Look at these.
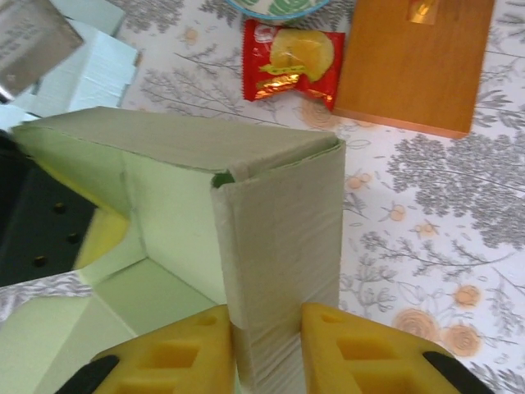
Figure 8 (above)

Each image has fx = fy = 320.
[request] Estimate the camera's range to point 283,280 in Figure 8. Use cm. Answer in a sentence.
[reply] Its depth is about 8.1 centimeters.
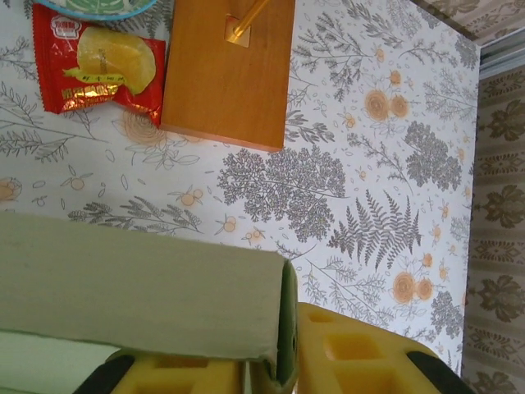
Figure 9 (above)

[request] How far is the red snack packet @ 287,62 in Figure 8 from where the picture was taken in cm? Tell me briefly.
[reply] About 29.4 centimeters from the camera.
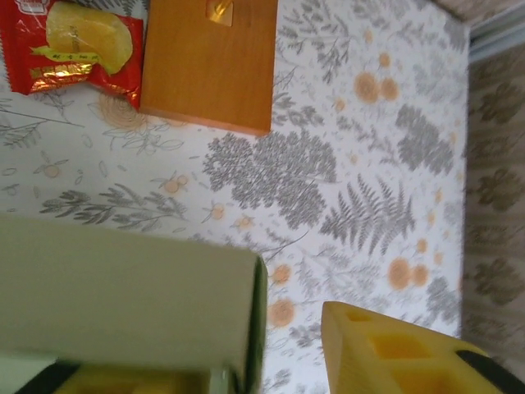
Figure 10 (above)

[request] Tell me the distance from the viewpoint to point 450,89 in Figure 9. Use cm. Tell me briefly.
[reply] About 48.3 centimeters.
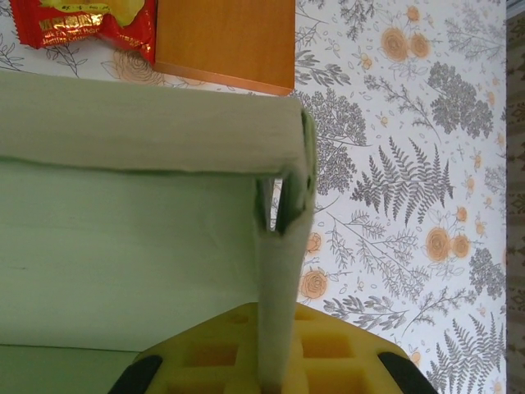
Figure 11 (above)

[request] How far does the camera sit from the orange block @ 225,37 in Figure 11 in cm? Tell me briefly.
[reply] Approximately 26.4 centimeters.
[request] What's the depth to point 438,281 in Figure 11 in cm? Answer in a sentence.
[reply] It's 37.3 centimeters away.
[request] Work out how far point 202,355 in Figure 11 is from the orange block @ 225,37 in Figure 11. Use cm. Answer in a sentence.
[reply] That's roughly 25.6 centimeters.
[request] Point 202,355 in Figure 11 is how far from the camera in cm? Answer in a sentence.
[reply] I'd estimate 7.1 centimeters.
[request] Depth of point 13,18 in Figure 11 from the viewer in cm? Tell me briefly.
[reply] 20.0 centimeters from the camera.
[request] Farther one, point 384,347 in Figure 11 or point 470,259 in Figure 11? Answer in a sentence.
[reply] I'd go with point 470,259 in Figure 11.
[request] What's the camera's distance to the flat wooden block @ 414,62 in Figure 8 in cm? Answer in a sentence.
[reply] I'd estimate 28.4 centimeters.
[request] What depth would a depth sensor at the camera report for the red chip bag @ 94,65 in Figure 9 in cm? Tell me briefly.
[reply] 24.8 centimeters.
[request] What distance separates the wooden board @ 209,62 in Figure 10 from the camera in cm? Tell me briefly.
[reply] Roughly 28.4 centimeters.
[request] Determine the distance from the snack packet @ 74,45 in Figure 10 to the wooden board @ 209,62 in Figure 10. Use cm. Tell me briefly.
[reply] Roughly 10.5 centimeters.
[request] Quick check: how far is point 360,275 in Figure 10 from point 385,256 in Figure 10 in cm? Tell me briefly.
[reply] Around 4.8 centimeters, point to point.
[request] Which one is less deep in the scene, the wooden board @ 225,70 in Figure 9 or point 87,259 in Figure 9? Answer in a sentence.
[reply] Point 87,259 in Figure 9 is the nearer one.
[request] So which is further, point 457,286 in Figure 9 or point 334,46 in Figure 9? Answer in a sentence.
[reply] Point 457,286 in Figure 9 is further.
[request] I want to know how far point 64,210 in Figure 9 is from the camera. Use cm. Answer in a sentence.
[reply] I'd say 25.0 centimeters.
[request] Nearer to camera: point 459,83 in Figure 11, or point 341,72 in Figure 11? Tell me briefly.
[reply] point 341,72 in Figure 11
